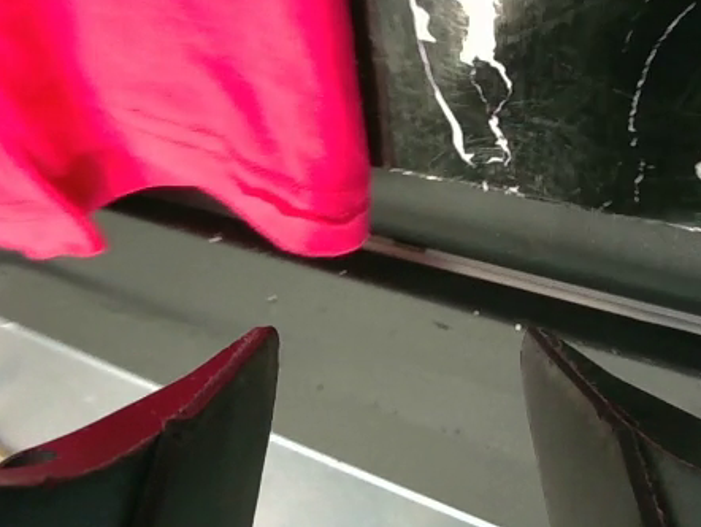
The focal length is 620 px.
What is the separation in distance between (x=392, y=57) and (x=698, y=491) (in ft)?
0.346

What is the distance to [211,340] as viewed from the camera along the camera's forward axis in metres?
0.266

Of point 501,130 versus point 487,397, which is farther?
point 487,397

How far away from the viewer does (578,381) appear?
0.105 m

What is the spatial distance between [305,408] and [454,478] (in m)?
0.068

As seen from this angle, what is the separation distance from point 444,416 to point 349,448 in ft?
0.221

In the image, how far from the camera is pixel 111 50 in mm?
170

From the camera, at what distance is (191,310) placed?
259mm

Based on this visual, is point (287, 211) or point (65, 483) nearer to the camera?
point (65, 483)

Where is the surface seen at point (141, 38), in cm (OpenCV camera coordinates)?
(-5.3, -5.7, 16.2)

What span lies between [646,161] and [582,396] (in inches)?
2.05

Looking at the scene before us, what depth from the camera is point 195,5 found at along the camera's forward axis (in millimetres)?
147

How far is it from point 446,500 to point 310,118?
176mm

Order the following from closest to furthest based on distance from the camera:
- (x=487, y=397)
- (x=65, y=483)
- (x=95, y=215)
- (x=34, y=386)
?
(x=65, y=483) → (x=487, y=397) → (x=95, y=215) → (x=34, y=386)

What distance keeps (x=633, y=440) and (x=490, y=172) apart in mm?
77

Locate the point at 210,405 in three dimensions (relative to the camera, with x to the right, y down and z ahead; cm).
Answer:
(-2.2, 2.3, 10.1)

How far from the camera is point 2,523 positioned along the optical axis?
0.169 ft

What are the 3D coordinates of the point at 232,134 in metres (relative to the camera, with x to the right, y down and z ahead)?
(-0.030, -0.033, 0.163)

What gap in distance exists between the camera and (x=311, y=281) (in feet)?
0.671

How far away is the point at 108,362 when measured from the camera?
13.56 inches

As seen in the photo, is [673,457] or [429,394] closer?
[673,457]

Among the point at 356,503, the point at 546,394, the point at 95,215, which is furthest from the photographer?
the point at 356,503

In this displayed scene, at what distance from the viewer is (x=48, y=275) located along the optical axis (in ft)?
1.018
